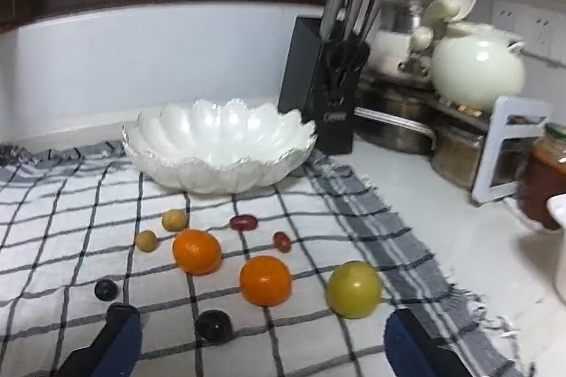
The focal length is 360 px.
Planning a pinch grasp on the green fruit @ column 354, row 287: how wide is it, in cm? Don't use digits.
Five centimetres
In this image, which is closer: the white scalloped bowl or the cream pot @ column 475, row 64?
The cream pot
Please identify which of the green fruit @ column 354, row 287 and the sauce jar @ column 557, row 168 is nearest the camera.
The green fruit
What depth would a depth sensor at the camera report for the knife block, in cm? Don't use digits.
Fifty-four centimetres
